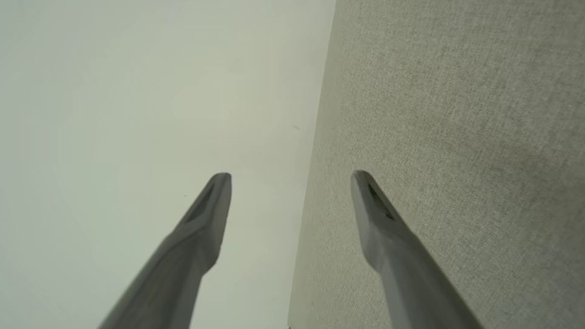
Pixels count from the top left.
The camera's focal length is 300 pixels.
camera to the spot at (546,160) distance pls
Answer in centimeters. 11.7 centimeters from the camera.
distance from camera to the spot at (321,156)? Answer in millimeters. 412 millimeters.
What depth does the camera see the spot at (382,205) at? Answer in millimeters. Close to 92 millimeters.
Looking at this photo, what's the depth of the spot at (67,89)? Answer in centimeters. I'd say 59.5 centimeters.
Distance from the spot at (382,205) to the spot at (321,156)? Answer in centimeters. ~32.1 centimeters
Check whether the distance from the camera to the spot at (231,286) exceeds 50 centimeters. Yes.
